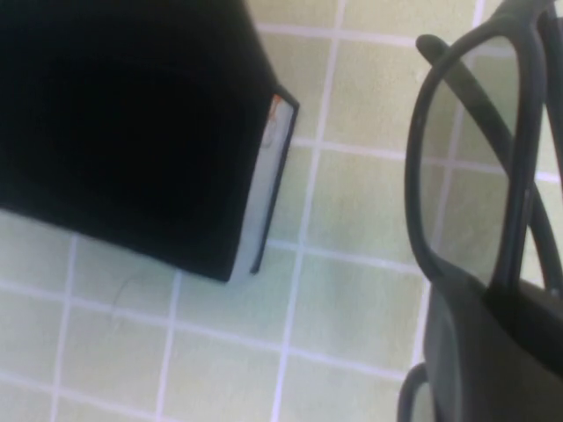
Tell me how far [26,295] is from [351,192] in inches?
5.84

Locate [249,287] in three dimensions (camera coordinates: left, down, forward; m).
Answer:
(0.013, 0.027, 0.220)

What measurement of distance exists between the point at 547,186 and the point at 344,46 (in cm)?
9.3

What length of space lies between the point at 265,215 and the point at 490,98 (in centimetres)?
9.2

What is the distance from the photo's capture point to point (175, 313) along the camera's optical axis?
22.7cm

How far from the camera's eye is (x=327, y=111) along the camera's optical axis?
21.3cm

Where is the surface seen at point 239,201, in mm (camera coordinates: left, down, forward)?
(14, -7, 192)

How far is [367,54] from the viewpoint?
0.210m

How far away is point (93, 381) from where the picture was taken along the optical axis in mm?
233

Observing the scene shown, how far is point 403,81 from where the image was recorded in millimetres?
206

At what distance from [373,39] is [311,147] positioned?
48 mm

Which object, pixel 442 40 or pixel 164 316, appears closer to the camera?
pixel 442 40

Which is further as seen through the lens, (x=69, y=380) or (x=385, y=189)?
(x=69, y=380)

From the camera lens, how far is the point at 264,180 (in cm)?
19.8

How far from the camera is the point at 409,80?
0.206m

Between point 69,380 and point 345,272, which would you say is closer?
point 345,272

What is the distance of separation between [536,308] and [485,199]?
110 millimetres

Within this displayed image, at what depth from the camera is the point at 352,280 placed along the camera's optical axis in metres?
0.210

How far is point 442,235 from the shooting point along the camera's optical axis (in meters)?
0.196

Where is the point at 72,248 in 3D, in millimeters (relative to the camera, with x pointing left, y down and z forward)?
(89, 11, 230)

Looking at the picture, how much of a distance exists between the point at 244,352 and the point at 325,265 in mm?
50
